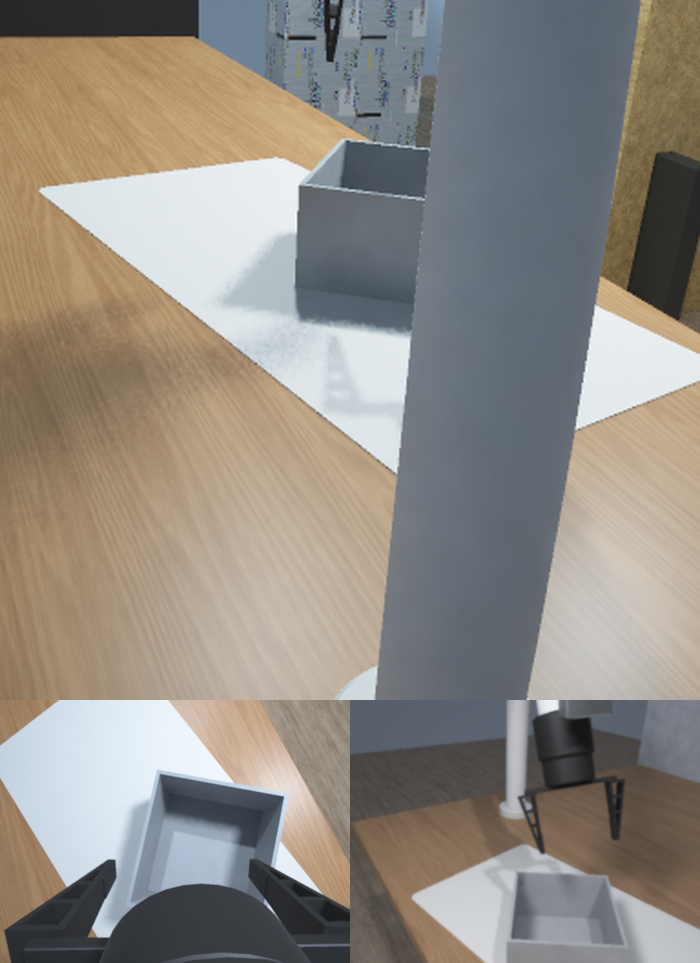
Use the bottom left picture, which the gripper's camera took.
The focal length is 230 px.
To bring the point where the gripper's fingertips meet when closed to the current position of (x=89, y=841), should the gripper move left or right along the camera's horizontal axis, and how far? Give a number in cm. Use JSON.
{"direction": "left", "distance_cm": 13.5}

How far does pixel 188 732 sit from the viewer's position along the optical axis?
34.7cm

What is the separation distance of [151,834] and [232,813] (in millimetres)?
124

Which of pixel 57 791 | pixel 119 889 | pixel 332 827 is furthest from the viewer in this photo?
pixel 332 827

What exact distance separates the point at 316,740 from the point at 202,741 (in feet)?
3.297

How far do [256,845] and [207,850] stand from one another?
68mm

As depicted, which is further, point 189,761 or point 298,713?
point 298,713

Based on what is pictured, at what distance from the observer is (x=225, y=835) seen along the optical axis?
12.74 inches

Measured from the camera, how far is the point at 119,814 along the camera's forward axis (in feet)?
1.139

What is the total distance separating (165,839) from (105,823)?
9.7 cm

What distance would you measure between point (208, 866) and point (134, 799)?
14.8cm

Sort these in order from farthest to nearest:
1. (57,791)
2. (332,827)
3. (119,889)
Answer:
(332,827) > (57,791) > (119,889)

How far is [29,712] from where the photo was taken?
1.255ft

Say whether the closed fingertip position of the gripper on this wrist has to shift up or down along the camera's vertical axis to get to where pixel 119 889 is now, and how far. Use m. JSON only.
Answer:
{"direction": "down", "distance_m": 0.060}

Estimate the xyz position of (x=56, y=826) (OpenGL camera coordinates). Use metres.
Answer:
(-0.185, 0.008, -0.357)

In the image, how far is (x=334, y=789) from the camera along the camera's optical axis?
1.045 metres

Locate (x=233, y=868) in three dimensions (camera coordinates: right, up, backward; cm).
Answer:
(8.1, -5.2, -31.8)

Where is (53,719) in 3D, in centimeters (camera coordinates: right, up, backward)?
(-19.9, 18.3, -37.5)

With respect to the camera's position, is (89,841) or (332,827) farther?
(332,827)

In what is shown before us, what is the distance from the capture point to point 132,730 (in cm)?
35.8

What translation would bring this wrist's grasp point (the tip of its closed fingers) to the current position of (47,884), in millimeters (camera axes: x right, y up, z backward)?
(-201, -54, -189)

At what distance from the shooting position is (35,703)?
383 mm

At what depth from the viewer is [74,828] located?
1.158 ft

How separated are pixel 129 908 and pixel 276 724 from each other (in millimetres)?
1140

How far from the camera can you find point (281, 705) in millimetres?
1109

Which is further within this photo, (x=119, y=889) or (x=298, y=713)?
(x=298, y=713)

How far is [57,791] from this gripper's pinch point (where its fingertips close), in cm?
29.1
